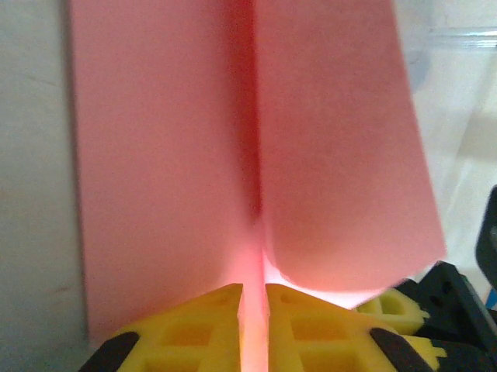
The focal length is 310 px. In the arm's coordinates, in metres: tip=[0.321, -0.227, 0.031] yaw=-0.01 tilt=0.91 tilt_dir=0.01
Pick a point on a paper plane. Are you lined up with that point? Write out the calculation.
Paper plane: at (164, 147)
Spot straight below the gripper: (233, 287)
Offset right in the picture ≈ -0.019 m
Offset up in the picture ≈ 0.052 m
Picture right, in the arm's axes = (cos(yaw), sin(yaw)) = (cos(-0.01), sin(-0.01)) = (1.000, -0.010)
Picture up, in the arm's axes = (-sin(yaw), cos(yaw)) = (0.010, 1.000)
Move = offset right × picture right + offset up × picture up = -0.019 × (1.000, -0.010) + 0.052 × (0.010, 1.000) = (-0.018, 0.052) m
New position = tip + move = (0.321, -0.227) + (-0.018, 0.052) = (0.303, -0.175) m
Length of the move = √((-0.018)² + 0.052²) = 0.055 m
Lined up (within 0.02 m)? 0.055 ≥ 0.02, so no
